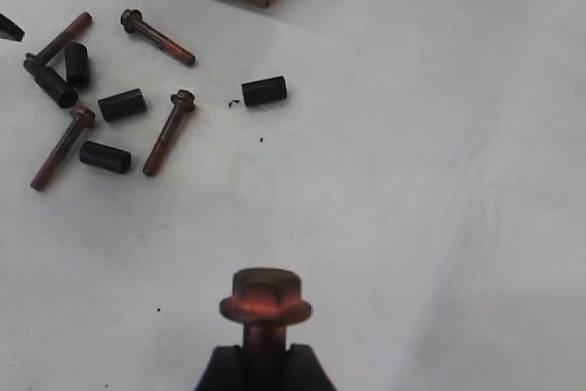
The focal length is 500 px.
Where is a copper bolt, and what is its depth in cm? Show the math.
Position in the image: (183, 100)
Edge pixels: (154, 176), (187, 91)
Size in the image = √((187 - 154)² + (176 - 91)²) = 91 px
Real size ≈ 7.1 cm
Depth = focal length × real size / size in the image = 500 × 7.1 / 91 = 39.0 cm
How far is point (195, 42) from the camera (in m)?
0.43
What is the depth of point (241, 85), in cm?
39.9
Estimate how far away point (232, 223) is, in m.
0.37
